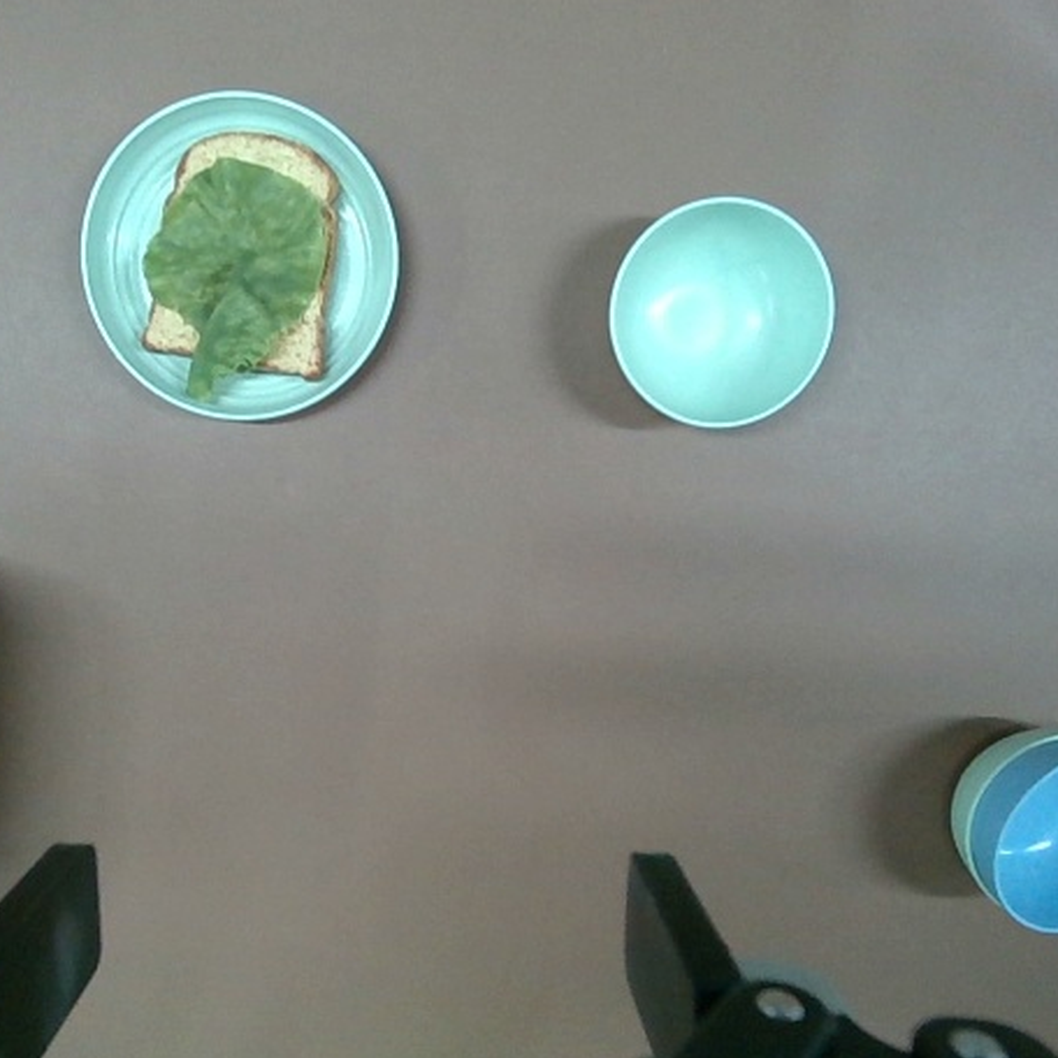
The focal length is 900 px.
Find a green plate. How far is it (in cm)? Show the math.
Pixel: (121, 221)
Edge pixels: (240, 91), (240, 418)
Size in pixels = 418 − 91 = 327 px
Real size ≈ 20.0 cm
Depth = focal length × real size / size in pixels = 900 × 20.0 / 327 = 55.0 cm
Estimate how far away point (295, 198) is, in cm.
55.2
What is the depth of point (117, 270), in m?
0.575
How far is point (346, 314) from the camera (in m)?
0.582
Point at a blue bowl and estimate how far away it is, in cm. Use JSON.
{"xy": [1054, 806], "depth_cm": 62.5}
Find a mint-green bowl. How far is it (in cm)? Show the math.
Pixel: (725, 298)
Edge pixels: (722, 198), (722, 428)
Size in pixels = 428 − 198 = 230 px
Real size ≈ 13.7 cm
Depth = focal length × real size / size in pixels = 900 × 13.7 / 230 = 53.6 cm
